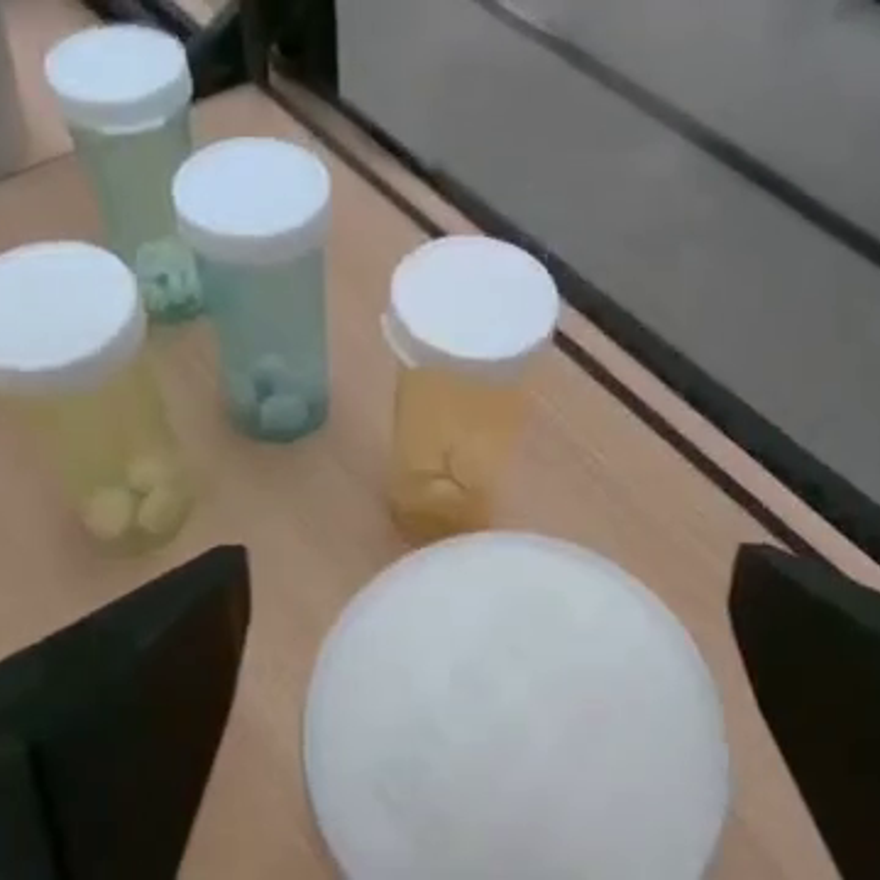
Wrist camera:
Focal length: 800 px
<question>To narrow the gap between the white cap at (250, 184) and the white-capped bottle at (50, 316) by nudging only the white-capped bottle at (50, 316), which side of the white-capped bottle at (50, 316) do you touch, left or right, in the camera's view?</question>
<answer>left</answer>
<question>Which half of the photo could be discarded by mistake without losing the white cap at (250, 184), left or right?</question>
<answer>right</answer>
